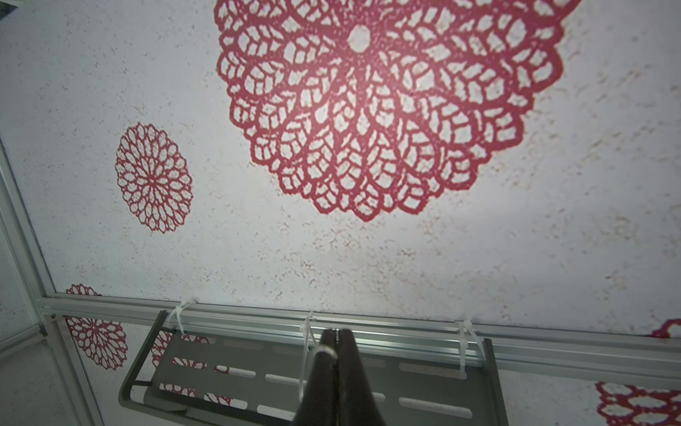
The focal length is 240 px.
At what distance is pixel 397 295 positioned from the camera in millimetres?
314

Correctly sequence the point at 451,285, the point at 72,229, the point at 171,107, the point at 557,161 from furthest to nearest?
the point at 72,229 > the point at 171,107 > the point at 451,285 > the point at 557,161

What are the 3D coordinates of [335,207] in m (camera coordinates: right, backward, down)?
(-0.003, -0.311, -0.001)

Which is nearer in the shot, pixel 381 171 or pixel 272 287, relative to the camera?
pixel 381 171

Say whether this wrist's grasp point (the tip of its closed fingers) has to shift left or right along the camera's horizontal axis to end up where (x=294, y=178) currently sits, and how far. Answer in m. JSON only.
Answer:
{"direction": "left", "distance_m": 0.059}

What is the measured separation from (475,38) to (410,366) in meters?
0.339

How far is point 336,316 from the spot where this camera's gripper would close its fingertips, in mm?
261

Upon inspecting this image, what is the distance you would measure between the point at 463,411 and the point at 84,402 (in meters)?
0.899

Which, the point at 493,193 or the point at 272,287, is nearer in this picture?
the point at 493,193

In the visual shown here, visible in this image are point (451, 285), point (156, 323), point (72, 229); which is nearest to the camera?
point (451, 285)

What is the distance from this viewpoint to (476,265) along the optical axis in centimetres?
27.6

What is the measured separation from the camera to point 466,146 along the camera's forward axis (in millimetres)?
252

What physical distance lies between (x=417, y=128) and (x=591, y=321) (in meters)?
0.268

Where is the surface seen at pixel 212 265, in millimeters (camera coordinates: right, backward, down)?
(-208, -397, 88)

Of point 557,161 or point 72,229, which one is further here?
point 72,229

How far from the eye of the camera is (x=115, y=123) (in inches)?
15.39

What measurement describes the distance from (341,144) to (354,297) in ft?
0.639

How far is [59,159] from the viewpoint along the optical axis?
0.457 m

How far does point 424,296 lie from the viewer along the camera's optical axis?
30.3cm

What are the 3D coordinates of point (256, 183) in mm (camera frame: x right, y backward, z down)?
(-114, -336, -34)

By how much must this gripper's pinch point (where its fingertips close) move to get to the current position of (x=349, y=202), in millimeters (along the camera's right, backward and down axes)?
(14, -208, -58)

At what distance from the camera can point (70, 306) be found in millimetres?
497

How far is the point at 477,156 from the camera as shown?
0.251 meters

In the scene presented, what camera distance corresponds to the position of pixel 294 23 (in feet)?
0.898

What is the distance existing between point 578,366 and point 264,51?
1.577 ft

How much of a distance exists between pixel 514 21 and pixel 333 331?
29.1 centimetres

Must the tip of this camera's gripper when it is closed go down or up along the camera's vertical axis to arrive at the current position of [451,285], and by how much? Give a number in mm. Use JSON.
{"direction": "down", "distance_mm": 37}
